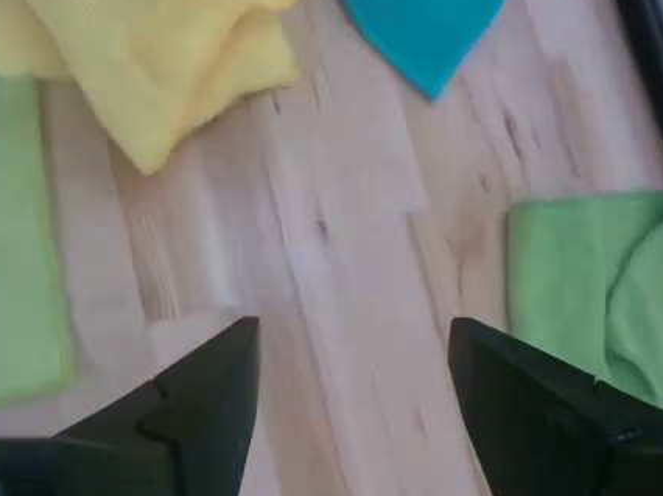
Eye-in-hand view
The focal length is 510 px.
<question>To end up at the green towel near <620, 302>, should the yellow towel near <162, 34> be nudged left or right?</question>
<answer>Right</answer>
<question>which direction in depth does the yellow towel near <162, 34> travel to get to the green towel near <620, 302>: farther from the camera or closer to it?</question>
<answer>Farther</answer>
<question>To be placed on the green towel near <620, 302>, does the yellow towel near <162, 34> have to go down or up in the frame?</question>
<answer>Down</answer>
